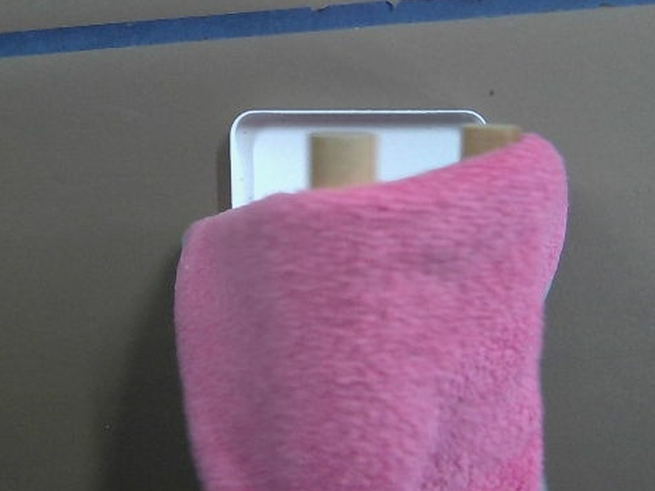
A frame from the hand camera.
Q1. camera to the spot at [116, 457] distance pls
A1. 11.6 inches

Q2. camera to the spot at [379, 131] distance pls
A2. 10.6 inches

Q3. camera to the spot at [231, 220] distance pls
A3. 6.7 inches

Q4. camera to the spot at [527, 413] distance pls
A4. 7.4 inches

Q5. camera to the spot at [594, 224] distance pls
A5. 11.1 inches

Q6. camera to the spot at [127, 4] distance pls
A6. 10.0 inches

